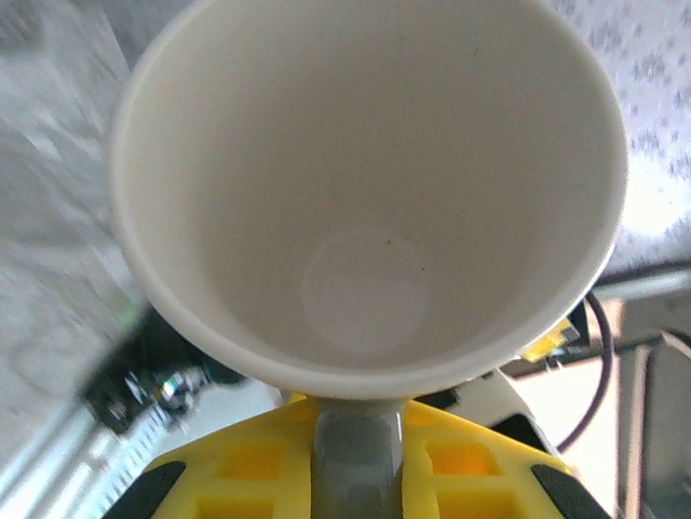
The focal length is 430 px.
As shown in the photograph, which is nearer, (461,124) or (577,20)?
(461,124)

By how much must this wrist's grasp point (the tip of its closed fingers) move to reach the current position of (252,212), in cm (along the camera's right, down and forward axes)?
(-2.6, -4.7, 1.5)

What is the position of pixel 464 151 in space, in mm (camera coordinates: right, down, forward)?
(27, -26, 101)

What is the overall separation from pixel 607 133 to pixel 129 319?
0.512 m

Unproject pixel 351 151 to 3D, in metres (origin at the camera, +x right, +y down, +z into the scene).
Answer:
(0.000, -0.030, 0.116)

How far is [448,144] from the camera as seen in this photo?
0.339 ft

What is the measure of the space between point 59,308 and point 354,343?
36.8cm

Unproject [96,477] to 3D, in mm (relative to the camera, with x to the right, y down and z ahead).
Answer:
(-232, 198, 382)

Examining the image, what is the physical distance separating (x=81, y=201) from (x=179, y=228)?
1.461ft

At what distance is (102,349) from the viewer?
0.426 m

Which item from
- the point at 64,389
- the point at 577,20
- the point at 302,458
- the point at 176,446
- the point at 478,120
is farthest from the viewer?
the point at 577,20

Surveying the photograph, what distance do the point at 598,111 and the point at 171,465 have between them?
0.085m

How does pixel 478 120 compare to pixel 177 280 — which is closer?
pixel 177 280

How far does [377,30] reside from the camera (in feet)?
0.283

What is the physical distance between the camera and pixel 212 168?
90 millimetres

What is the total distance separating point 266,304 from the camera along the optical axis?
0.373 feet

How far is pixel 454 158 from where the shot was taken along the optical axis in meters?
0.105

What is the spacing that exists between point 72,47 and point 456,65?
554mm

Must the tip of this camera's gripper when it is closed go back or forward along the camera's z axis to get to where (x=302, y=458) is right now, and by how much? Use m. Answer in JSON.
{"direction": "back", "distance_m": 0.029}

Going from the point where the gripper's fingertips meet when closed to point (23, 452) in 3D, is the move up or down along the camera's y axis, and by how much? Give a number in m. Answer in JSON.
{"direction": "down", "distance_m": 0.113}

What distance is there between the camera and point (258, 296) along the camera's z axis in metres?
0.110

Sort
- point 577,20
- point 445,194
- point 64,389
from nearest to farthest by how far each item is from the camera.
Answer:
point 445,194, point 64,389, point 577,20

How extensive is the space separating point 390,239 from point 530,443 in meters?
0.157

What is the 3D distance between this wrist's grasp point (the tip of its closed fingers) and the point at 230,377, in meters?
0.389

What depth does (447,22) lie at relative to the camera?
8.1cm

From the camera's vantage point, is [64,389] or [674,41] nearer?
[64,389]

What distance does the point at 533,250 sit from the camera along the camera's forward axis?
0.081 metres
